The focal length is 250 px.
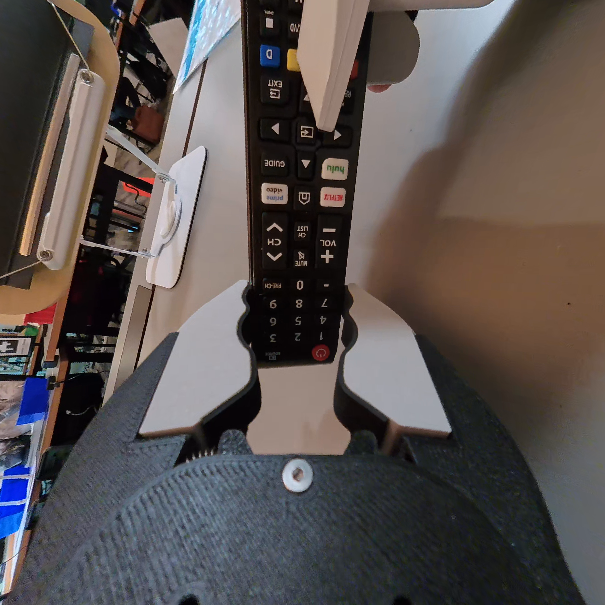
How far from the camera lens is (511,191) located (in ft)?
0.387

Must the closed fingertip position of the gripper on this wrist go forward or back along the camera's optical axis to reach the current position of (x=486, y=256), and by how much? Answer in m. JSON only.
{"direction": "back", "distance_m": 0.023}

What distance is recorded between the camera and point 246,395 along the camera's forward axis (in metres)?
0.070

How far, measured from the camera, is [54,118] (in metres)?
0.260

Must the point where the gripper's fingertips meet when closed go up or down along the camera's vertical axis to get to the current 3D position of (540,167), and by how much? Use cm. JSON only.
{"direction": "up", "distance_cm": 5.0}

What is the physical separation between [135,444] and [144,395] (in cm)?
1.4

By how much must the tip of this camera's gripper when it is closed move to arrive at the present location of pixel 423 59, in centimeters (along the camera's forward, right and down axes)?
(1.6, 7.7, -14.4)

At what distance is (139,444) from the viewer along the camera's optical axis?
59 millimetres

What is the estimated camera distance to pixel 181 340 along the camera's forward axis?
8.8cm

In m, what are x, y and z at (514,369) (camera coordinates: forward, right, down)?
(0.107, 0.090, 0.028)

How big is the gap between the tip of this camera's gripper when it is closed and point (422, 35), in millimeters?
181

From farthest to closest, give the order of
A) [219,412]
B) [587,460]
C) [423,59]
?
[423,59] > [587,460] > [219,412]

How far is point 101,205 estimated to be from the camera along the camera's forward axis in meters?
1.413

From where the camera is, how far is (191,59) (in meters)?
0.510

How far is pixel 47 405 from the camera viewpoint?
4.647 ft

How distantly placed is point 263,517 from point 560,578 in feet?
0.161

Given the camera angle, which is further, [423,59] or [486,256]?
[423,59]

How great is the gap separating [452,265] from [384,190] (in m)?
0.068

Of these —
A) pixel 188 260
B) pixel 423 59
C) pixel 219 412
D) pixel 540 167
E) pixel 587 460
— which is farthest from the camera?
pixel 188 260

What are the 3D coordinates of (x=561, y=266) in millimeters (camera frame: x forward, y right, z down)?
(103, 105, -15)

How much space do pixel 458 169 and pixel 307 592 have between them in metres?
0.171

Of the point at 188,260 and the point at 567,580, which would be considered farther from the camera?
the point at 188,260

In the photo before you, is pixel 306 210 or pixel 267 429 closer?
pixel 306 210

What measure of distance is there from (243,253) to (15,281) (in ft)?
0.780

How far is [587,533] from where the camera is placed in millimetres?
87

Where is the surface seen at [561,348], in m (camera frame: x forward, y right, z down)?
(0.099, 0.101, 0.018)

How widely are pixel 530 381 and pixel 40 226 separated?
1.388 feet
